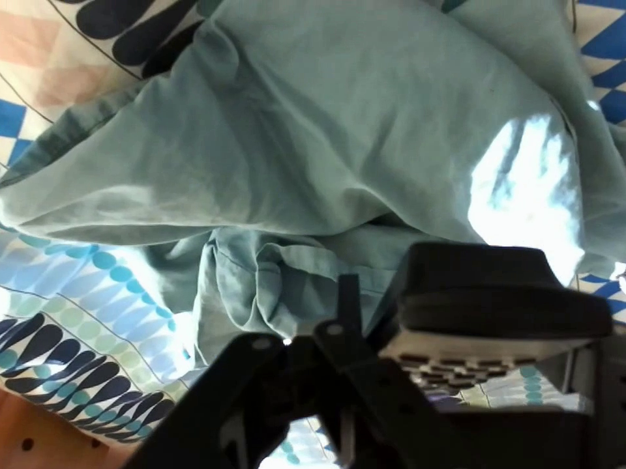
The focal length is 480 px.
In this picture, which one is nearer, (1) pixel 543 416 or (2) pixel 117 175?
(1) pixel 543 416

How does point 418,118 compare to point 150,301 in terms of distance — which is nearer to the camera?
point 418,118

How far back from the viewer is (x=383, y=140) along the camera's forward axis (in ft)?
0.741

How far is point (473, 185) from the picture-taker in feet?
0.763

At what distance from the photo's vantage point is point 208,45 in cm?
20.8

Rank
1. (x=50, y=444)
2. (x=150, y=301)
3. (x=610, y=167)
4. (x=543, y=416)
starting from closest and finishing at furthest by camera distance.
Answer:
(x=543, y=416) < (x=610, y=167) < (x=150, y=301) < (x=50, y=444)

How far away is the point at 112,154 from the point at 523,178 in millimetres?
186

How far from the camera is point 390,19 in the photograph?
204 millimetres

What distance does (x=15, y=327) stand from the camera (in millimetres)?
386

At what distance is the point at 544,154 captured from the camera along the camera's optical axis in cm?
22.7

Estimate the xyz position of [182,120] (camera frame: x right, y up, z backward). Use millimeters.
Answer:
(-53, 47, -201)

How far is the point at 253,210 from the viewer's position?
0.231 metres

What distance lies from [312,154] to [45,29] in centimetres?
12.0

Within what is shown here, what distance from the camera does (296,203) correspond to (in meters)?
0.244

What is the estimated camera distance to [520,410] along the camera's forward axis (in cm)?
9.3

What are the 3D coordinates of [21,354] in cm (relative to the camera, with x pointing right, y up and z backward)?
(-23.9, -9.9, -41.3)

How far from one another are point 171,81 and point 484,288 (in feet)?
0.502

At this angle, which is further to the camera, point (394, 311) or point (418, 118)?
point (418, 118)

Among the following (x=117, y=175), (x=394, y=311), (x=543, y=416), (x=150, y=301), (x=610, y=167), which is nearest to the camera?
(x=543, y=416)

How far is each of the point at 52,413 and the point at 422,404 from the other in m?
0.575

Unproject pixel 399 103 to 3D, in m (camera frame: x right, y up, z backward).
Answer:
(0.040, 0.060, -0.219)

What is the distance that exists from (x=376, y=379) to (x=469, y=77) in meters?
0.167

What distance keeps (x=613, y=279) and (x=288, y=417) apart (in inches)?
12.79
